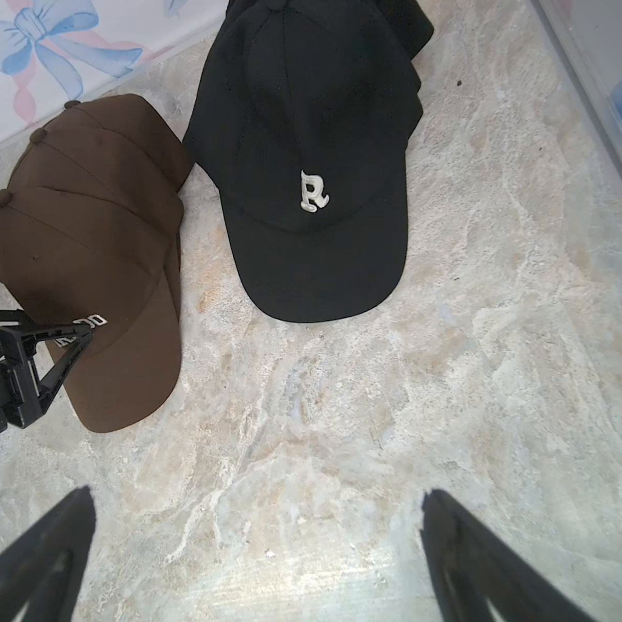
- the black cap at column 308, row 104 lateral side vs the fingertips: right
- gripper line-up move for the brown cap at column 76, row 234 (cm; use signs: + is right and up): (-15.5, 1.2)
- depth at the brown cap at column 76, row 234 (cm): 28.7
- the black cap at column 308, row 104 vertical misalignment, end effector frame (cm; use signs: + is up): 9.9
